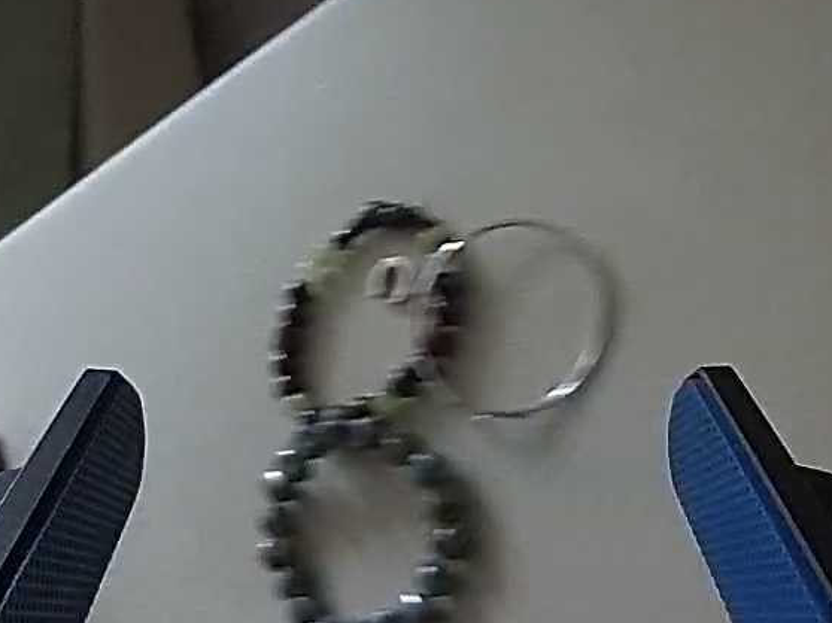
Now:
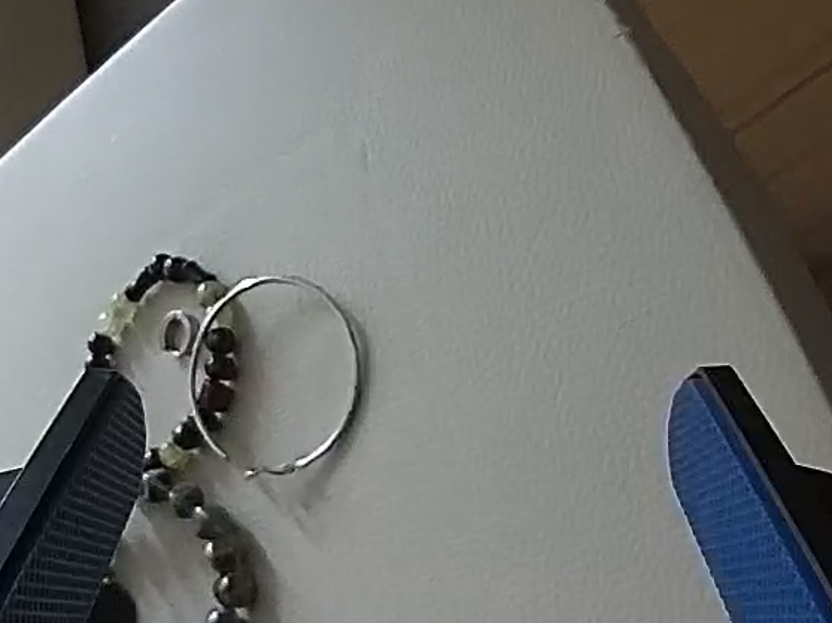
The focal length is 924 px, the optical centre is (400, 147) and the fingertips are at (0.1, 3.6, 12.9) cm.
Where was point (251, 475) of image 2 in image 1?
[478, 421]
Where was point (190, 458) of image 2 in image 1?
[404, 406]
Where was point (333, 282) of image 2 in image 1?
[577, 229]
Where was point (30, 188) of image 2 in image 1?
[214, 137]
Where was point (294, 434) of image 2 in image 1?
[527, 380]
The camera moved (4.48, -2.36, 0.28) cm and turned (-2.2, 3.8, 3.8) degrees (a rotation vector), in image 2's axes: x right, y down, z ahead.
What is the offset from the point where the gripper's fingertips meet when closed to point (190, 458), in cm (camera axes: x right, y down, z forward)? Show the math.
Same point in image 1: (404, 406)
Lens distortion: too large to triangulate
Depth by eye ≈ 22.8 cm
Right of the camera ≈ -5.5 cm
Down from the camera ≈ 8.1 cm
Offset = (right, down, depth) - fingertips = (-5.5, 8.1, 22.8) - (0.1, 3.6, 12.9) = (-5.6, 4.5, 9.9) cm
Between the fingers? no
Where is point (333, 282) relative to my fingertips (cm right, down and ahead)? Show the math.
Same point in image 1: (577, 229)
Lens distortion: small
With the camera's turn undone = (577, 229) rotated by (2.2, -3.8, -3.8) degrees = (518, 183)
Parallax in x = 518 - 333 = 185 px
Pixels from centre = 518 - 400 = 118 px
Depth = (focal length · move right - pixels from centre · move ahead) / parallax = (924 · 4.48 - 118 · 0.28) / 185 = (4139.52 - 33.04) / 185 = 4106.48 / 185 = 22.2 cm
Right of the camera = (x - centre x) · depth / focal length = (333 - 400) · 22.2 / 924 = -1.6 cm
Down from the camera = (y - centre y) · depth / focal length = (282 - 147) · 22.2 / 924 = 3.2 cm
Offset = (right, down, depth) - fingertips = (-1.6, 3.2, 22.2) - (0.1, 3.6, 12.9) = (-1.7, -0.4, 9.3) cm
Between the fingers? no
